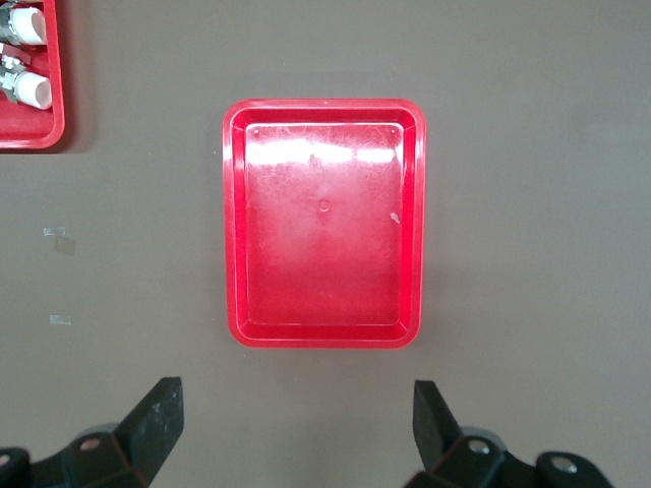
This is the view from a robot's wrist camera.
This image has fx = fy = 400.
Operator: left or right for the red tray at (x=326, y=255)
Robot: The answer is right.
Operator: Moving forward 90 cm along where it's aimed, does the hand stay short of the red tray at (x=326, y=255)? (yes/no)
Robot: No.
